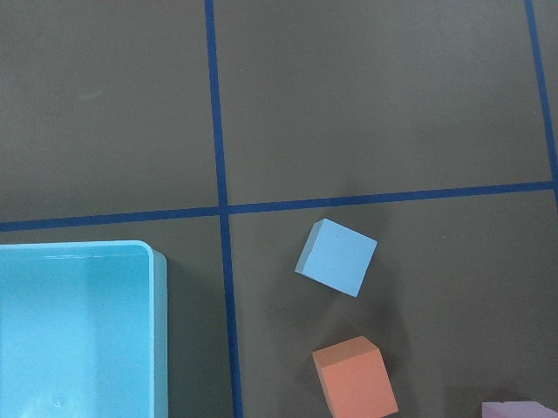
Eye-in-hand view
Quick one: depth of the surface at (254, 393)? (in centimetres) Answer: It's 43.8 centimetres away.
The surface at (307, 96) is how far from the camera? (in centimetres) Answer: That's 47.6 centimetres.
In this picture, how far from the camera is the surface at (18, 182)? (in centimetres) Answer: Depth: 44.5 centimetres.
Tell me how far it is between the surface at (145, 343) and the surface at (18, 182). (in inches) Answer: The distance is about 8.9 inches.
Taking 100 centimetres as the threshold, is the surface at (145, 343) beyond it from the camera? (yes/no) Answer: No.
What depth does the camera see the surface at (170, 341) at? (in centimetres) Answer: Maybe 43.8 centimetres.
